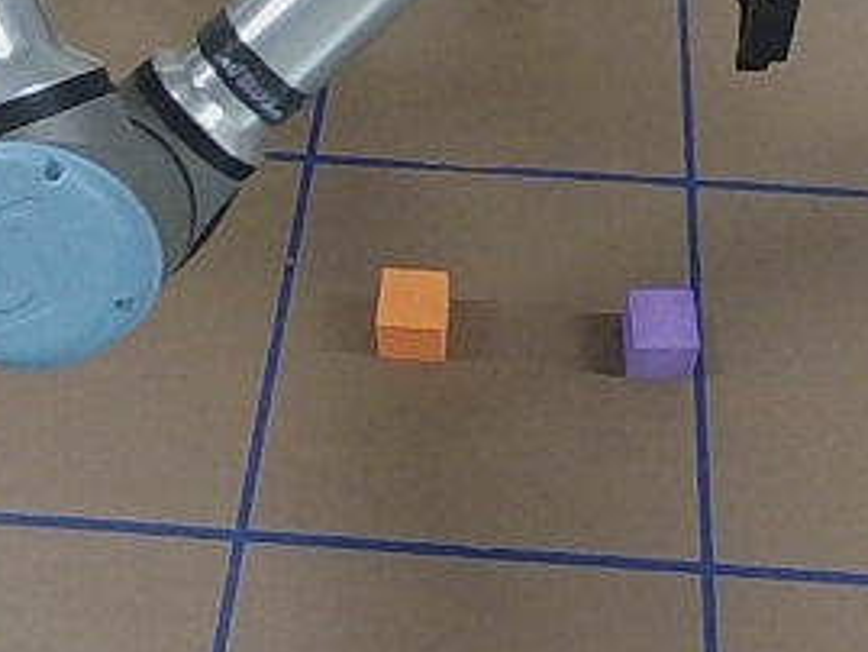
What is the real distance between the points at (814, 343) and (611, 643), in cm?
34.6
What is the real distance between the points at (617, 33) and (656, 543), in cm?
58.6
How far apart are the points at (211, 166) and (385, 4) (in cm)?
14.2
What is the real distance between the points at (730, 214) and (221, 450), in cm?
55.2
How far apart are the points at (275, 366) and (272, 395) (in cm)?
3.0
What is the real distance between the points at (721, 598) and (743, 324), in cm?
26.5
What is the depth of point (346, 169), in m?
1.24
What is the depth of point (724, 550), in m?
1.01
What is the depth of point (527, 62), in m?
1.32
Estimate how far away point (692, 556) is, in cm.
100.8
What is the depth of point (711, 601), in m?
0.98
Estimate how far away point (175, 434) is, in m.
1.07
